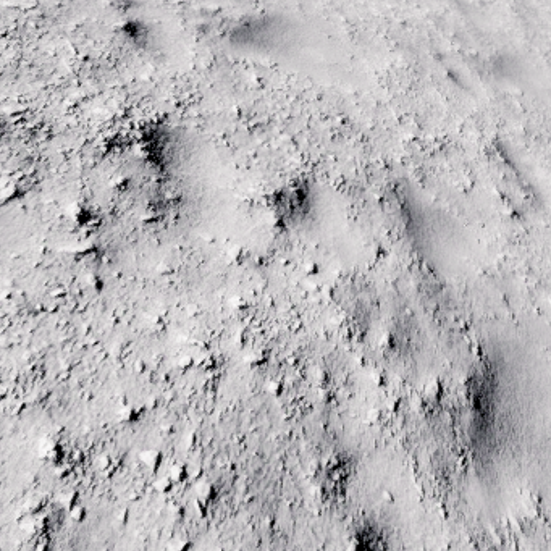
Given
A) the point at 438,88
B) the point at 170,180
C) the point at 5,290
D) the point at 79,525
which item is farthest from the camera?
the point at 438,88

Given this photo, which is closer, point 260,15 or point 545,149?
point 260,15

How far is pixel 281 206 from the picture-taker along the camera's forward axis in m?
3.76

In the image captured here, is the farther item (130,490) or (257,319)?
(257,319)

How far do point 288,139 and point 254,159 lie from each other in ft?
1.61

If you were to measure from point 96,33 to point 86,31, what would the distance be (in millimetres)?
72

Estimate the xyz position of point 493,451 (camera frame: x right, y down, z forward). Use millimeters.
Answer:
(1387, 1107, 3239)

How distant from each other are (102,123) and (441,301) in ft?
9.02

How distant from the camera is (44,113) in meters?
3.38

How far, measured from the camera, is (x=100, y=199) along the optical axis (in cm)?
315

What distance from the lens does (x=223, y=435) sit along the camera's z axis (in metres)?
2.59

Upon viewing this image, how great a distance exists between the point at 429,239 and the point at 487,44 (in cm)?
507

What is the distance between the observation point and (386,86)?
18.5 ft

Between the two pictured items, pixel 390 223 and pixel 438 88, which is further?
pixel 438 88

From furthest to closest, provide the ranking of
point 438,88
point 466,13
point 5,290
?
point 466,13
point 438,88
point 5,290

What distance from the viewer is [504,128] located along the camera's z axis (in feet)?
20.3

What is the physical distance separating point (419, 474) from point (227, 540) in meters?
1.18

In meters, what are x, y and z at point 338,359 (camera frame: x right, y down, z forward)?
(0.39, 0.50, 3.15)

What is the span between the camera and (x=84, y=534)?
7.00ft

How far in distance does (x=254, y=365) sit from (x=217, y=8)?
396 centimetres

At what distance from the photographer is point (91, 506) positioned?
86.5 inches

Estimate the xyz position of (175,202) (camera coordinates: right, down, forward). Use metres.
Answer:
(-0.64, -0.48, 3.37)

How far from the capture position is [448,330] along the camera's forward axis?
3.72 m
